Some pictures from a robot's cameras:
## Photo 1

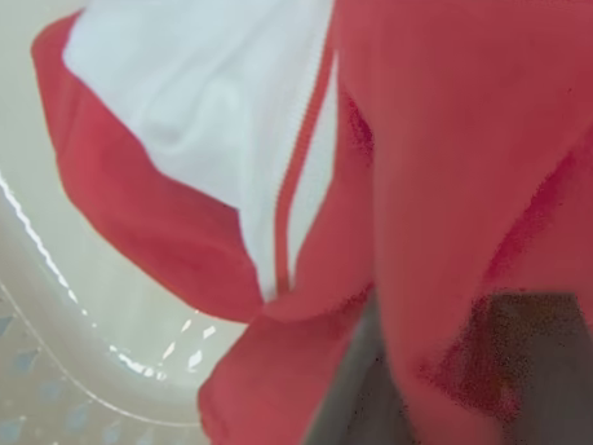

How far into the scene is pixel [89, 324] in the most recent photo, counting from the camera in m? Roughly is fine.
~0.23m
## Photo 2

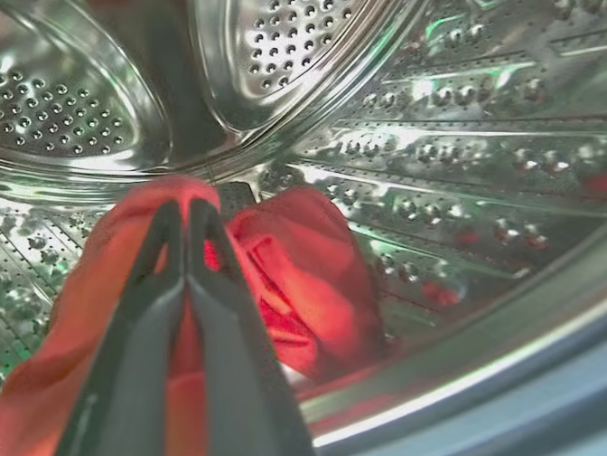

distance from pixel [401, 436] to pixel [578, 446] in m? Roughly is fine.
~0.06m
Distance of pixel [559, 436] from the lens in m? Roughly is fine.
~0.19m
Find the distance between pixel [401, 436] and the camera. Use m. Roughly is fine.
~0.22m
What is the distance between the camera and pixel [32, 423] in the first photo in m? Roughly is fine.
~0.20m
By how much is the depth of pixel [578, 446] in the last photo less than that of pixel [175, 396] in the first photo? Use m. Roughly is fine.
0.04m
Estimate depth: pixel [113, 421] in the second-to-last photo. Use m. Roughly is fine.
~0.21m
